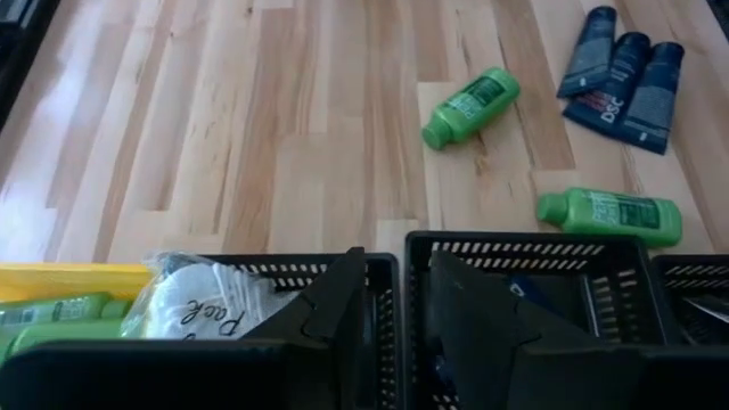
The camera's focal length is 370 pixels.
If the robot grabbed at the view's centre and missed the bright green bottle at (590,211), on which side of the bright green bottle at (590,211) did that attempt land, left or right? left
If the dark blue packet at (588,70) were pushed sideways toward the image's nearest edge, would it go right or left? right
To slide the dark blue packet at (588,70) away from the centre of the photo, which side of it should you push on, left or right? left
